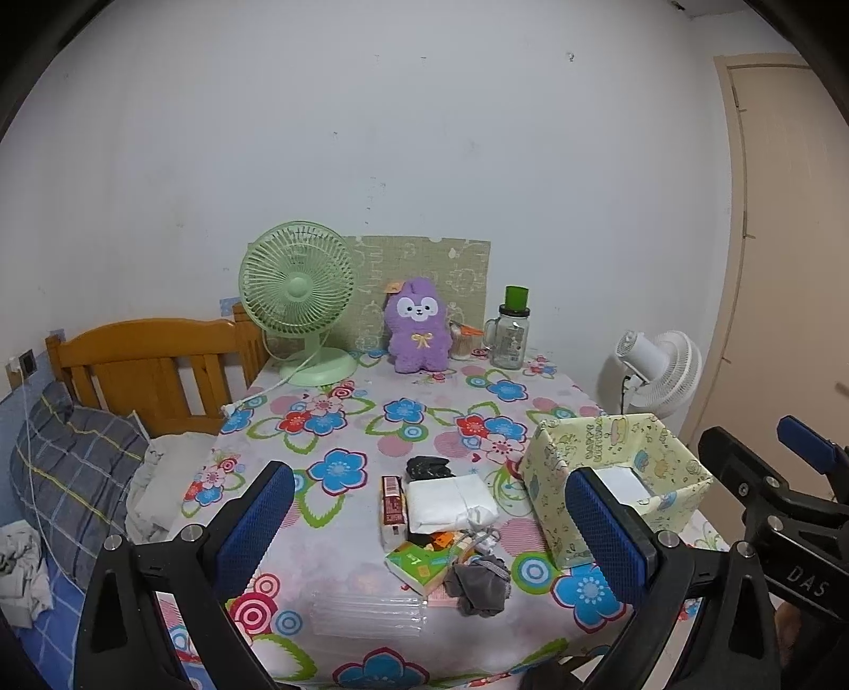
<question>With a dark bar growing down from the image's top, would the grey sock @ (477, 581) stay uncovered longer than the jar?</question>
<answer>yes</answer>
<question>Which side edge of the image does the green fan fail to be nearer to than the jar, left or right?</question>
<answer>right</answer>
